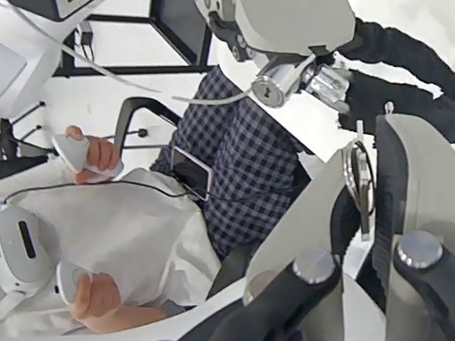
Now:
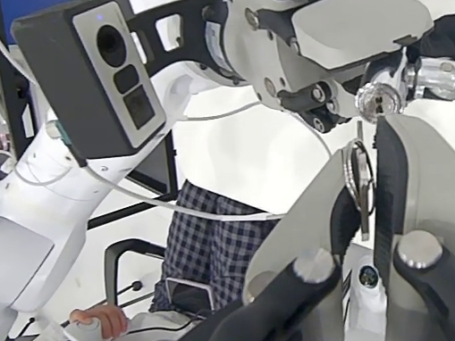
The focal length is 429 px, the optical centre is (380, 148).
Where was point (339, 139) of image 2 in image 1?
hidden
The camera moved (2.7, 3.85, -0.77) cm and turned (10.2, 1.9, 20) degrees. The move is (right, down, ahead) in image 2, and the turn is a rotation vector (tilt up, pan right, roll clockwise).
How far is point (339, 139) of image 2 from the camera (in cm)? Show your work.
Same point in image 1: hidden, so can't triangulate
Depth: about 54.0 cm
